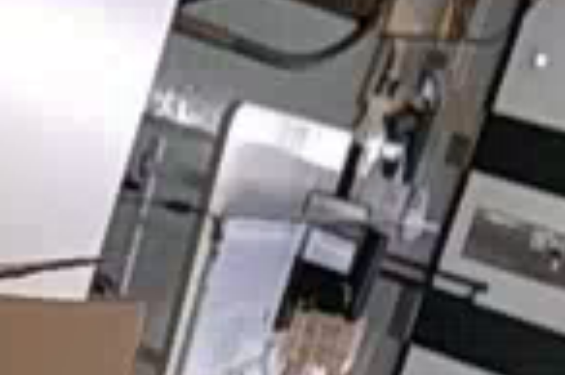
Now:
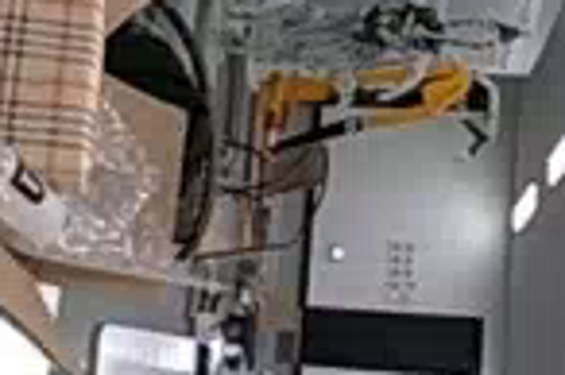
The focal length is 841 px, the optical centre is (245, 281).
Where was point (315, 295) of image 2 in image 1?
[504, 101]
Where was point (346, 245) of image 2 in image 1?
[553, 53]
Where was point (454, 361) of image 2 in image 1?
out of view
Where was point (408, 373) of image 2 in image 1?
out of view
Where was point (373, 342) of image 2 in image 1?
[554, 163]
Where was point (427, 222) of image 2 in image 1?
out of view
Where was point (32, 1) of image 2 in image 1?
out of view
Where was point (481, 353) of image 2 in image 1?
out of view
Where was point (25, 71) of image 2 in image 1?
out of view
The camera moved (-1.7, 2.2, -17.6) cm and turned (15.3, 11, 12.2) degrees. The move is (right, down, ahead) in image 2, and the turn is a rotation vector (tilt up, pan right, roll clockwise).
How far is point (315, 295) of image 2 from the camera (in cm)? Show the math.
Match in image 1: (504, 101)
Lens distortion: small
Without the rotation = (504, 101) rotated by (-15.3, -11, -12.2) degrees = (313, 299)
Parallax in y = 299 - 295 = 4 px, too small to triangulate
Depth ≈ 903.4 cm
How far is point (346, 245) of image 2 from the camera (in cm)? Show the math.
Match in image 1: (553, 53)
Lens distortion: small
Without the rotation = (553, 53) rotated by (-15.3, -11, -12.2) degrees = (345, 249)
Parallax in y = 249 - 245 = 4 px, too small to triangulate
Depth ≈ 916.3 cm
